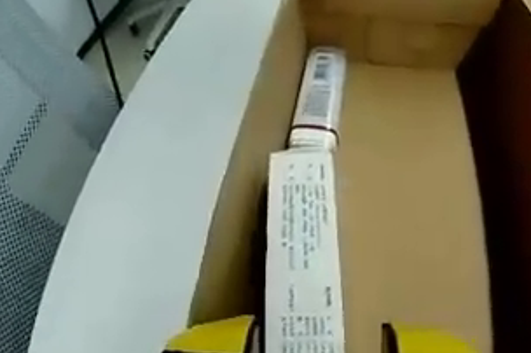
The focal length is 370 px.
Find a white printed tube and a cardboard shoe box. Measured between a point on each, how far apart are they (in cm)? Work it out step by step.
White printed tube: pixel (325, 70), depth: about 24.5 cm
Cardboard shoe box: pixel (526, 215), depth: about 18.1 cm
Offset in the image plane: about 14.3 cm
Depth offset = 24.5 - 18.1 = 6.4 cm
Distance = sqrt(offset in the image plane^2 + depth offset^2) = sqrt(14.3^2 + 6.4^2) = 15.7 cm
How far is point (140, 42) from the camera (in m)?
1.603
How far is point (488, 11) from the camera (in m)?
0.239
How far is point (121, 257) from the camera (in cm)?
19.6
